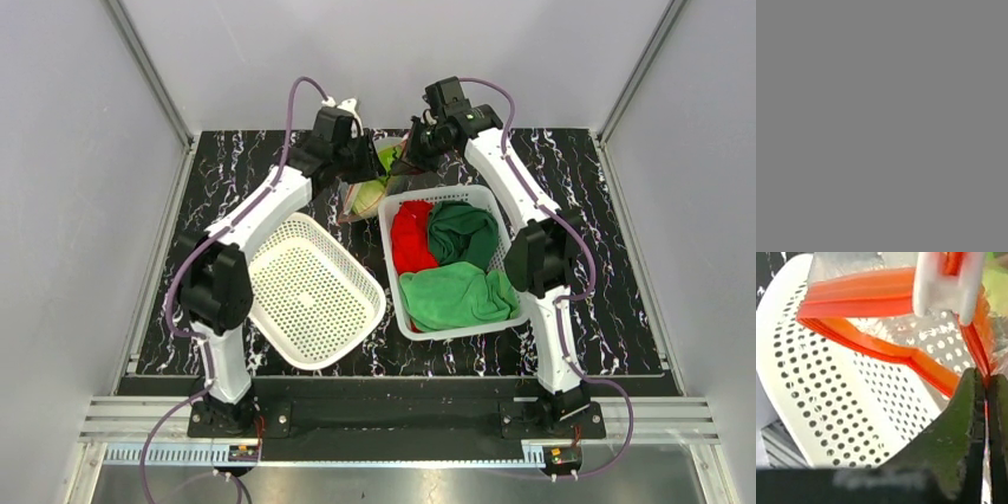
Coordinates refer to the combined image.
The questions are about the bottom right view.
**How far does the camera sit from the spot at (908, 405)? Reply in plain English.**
The spot at (908, 405) sits about 51.7 cm away.

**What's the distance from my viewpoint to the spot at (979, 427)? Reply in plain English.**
Roughly 10.2 cm from the viewpoint.

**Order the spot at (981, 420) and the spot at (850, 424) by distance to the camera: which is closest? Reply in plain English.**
The spot at (981, 420) is closer to the camera.

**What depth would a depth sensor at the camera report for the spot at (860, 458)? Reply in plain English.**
Looks like 55.8 cm.

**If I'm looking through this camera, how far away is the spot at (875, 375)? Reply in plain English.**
The camera is 53.9 cm from the spot at (875, 375).

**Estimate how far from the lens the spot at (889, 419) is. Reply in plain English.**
About 55.5 cm.

